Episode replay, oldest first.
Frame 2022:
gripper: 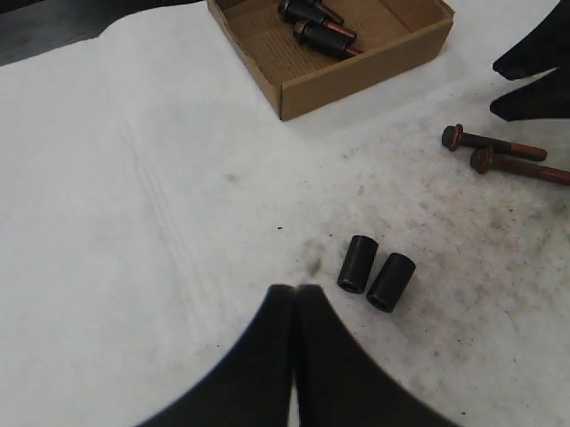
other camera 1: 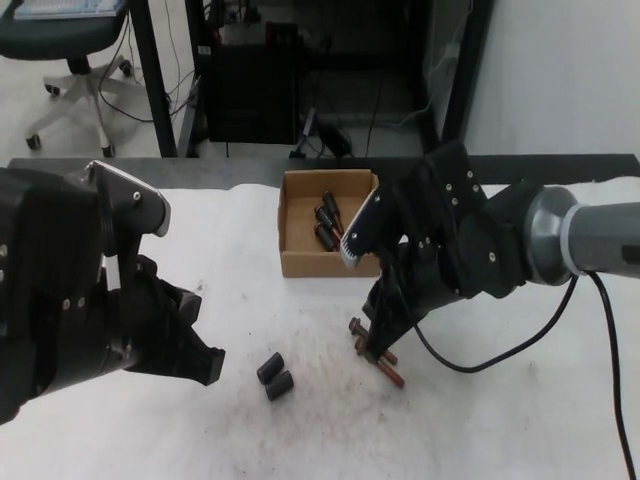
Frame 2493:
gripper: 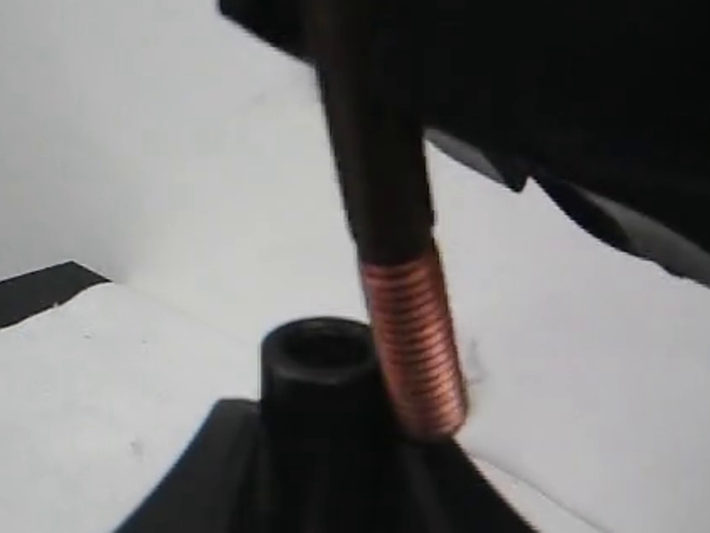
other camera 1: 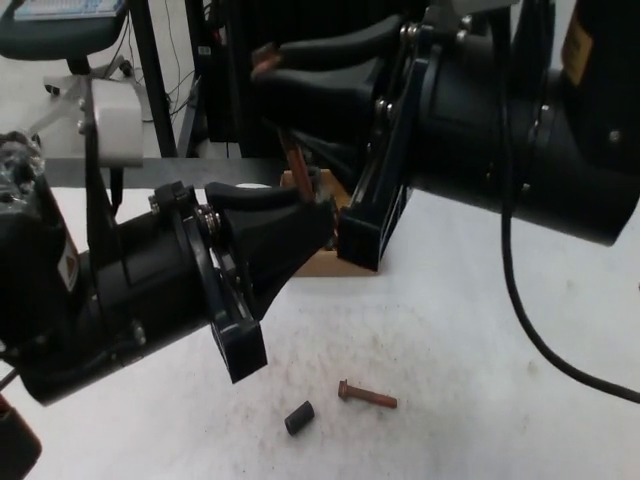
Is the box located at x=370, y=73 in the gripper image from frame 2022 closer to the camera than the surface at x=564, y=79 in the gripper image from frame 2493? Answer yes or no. No
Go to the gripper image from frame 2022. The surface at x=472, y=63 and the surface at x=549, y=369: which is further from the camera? The surface at x=472, y=63
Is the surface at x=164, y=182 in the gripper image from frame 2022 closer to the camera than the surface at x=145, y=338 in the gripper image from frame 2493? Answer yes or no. Yes
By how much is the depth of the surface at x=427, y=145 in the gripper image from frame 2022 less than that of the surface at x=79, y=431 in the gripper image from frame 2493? 29.7 cm
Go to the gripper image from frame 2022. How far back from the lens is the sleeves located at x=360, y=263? 27.4 cm
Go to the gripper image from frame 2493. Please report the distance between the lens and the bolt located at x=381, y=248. 9.2 cm
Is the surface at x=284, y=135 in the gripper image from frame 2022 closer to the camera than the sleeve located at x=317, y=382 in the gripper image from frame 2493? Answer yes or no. No
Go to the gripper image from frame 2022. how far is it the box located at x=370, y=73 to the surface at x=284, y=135 8.5 cm
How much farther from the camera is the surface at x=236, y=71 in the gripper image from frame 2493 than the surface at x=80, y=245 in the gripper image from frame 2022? 47.2 cm
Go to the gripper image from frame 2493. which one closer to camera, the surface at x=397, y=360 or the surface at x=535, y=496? The surface at x=397, y=360
